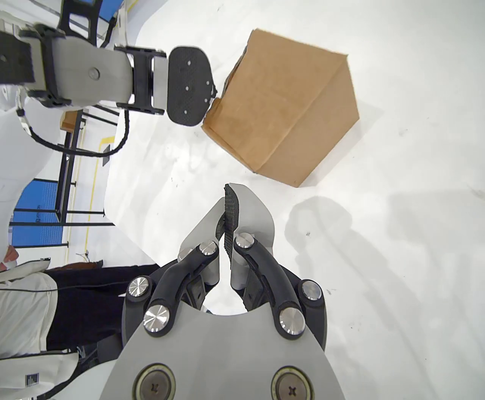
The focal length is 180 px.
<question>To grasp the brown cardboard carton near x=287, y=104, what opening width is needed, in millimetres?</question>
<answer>111 mm.</answer>
